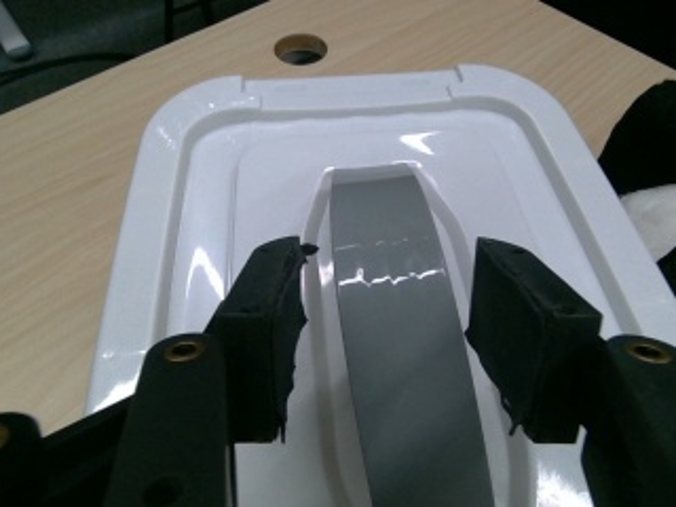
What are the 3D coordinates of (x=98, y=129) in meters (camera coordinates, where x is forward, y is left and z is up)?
(0.366, 0.189, 0.098)

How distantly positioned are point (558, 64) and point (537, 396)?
43.4 centimetres

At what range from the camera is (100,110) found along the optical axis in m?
0.378

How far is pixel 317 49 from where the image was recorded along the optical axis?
42.9cm

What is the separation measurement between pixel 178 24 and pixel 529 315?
1606 mm

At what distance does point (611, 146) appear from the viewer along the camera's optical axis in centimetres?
24.1

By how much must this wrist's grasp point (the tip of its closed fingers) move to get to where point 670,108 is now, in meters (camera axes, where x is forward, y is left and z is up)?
(0.099, -0.146, 0.076)

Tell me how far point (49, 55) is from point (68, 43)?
0.251ft

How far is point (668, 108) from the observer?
21.2 centimetres

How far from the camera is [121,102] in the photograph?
0.384m

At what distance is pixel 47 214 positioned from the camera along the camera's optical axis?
1.050ft

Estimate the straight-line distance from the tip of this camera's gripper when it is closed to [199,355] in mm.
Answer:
57

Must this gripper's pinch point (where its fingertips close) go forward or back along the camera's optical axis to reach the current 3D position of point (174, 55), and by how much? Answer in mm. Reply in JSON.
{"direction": "forward", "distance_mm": 306}

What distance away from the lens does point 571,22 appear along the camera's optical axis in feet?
1.503

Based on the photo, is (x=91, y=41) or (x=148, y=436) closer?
(x=148, y=436)

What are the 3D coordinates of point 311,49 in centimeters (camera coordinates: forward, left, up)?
(42.9, 2.4, 19.1)

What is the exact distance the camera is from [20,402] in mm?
251

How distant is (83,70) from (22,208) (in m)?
1.318

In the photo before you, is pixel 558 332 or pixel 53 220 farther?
pixel 53 220

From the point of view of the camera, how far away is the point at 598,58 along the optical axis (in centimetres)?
42.5

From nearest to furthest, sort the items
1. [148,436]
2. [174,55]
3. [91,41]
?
[148,436] → [174,55] → [91,41]

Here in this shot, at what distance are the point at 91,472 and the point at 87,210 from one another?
0.302 metres

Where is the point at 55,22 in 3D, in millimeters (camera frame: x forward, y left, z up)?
(1536, 934, 768)

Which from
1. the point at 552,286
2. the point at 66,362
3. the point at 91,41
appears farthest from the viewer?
the point at 91,41

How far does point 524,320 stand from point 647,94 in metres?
0.211

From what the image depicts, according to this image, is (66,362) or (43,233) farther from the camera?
(43,233)

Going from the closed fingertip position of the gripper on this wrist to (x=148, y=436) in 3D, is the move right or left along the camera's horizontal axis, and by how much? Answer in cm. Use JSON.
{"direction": "left", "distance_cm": 3.5}
